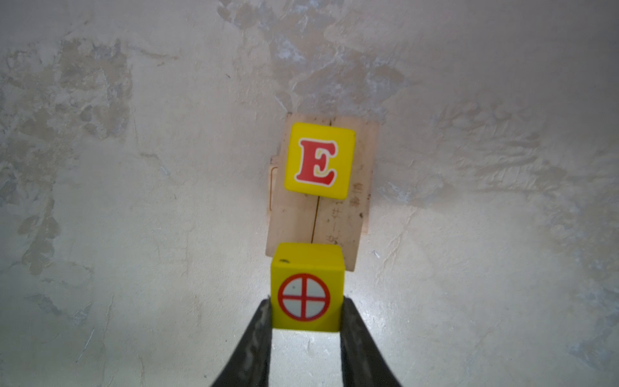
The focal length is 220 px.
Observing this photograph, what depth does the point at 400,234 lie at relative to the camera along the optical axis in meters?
0.169

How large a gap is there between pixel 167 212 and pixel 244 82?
0.124m

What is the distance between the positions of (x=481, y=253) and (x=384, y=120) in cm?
11.8

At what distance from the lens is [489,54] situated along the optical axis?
15.5cm

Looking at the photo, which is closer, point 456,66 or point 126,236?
point 456,66

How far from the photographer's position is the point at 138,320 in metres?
0.200

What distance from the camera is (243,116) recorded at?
179 mm

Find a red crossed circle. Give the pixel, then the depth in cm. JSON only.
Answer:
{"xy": [306, 288], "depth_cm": 8.6}

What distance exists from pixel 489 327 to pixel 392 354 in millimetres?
74

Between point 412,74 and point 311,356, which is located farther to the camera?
point 311,356

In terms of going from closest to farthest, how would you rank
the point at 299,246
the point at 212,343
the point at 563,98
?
the point at 299,246 → the point at 563,98 → the point at 212,343

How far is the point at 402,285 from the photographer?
6.70 inches

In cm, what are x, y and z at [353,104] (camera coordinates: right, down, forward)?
(3.7, -6.1, 16.8)

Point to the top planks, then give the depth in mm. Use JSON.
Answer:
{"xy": [345, 214], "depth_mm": 115}

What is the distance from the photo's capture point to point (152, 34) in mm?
185

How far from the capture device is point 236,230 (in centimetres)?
18.4

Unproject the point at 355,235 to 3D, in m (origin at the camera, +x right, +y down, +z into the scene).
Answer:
(0.026, 0.022, 0.115)

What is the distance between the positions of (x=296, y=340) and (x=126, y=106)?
0.785 ft

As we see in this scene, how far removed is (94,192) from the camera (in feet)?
0.652
